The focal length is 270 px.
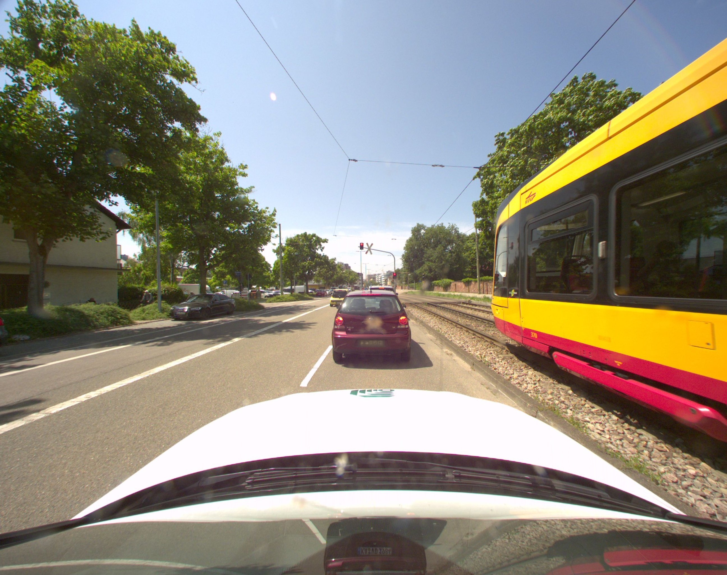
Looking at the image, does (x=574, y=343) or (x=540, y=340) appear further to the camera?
(x=540, y=340)

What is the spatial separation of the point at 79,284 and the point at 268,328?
17204mm

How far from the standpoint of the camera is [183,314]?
14894mm

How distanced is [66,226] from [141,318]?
5949 mm

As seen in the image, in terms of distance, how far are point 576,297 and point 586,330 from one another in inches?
17.3

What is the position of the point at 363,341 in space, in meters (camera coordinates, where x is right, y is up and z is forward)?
(-0.09, -1.04, 5.14)

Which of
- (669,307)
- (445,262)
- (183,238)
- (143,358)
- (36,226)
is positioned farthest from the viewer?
(445,262)

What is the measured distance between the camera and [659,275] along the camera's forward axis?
2.68 metres

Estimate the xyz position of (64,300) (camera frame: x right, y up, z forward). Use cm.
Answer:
(-1925, -92, 1722)

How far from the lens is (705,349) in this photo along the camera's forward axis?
2.16 m

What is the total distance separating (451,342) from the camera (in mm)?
6913

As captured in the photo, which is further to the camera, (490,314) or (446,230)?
(446,230)

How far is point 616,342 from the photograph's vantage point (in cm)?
297

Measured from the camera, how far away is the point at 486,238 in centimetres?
698

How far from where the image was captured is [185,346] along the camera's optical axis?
745cm

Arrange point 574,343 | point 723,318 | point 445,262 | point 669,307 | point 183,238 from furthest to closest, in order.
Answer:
point 445,262, point 183,238, point 574,343, point 669,307, point 723,318

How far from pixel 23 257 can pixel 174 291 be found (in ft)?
25.7

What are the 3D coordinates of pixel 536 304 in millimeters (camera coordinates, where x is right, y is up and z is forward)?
(2723, -302, 4407)

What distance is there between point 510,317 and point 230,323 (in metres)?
12.1

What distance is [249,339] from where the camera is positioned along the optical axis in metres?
8.20

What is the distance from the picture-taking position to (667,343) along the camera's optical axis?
8.05 feet

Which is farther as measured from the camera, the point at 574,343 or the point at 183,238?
the point at 183,238

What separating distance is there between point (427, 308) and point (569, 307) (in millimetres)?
15662
